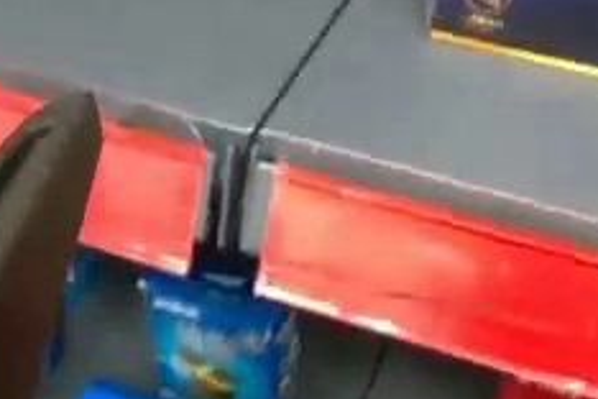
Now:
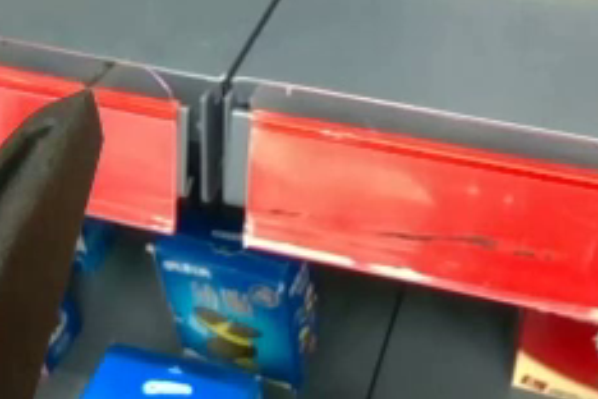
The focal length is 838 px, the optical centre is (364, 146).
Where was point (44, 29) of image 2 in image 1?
[82, 67]
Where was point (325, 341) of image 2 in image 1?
[303, 395]
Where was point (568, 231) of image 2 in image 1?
[570, 307]
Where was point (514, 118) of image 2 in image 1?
[527, 194]
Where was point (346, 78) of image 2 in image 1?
[369, 141]
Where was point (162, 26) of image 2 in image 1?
[195, 75]
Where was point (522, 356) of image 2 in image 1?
out of view
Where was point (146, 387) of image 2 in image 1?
out of view
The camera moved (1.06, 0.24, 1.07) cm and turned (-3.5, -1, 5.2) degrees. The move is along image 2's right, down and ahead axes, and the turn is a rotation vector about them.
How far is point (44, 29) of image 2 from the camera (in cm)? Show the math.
In image 1: (82, 67)
Lens distortion: small
Without the rotation = (82, 67) rotated by (3.5, 1, -5.2) degrees = (88, 41)
Disparity in x = 88 - 44 = 44 px
Pixels from centre = 88 - 364 = -276 px
Depth = (focal length * move right - pixels from centre * move ahead) / disparity = (838 * 1.06 - (-276) * 1.07) / 44 = (888.28 - (-295.32)) / 44 = 1183.6 / 44 = 26.9 cm
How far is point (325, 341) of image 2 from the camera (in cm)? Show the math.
In image 1: (303, 395)
Lens distortion: small
Without the rotation = (303, 395) rotated by (3.5, 1, -5.2) degrees = (339, 344)
Disparity in x = 339 - 325 = 14 px
Pixels from centre = 339 - 364 = -25 px
Depth = (focal length * move right - pixels from centre * move ahead) / disparity = (838 * 1.06 - (-25) * 1.07) / 14 = (888.28 - (-26.75)) / 14 = 915.03 / 14 = 65.4 cm
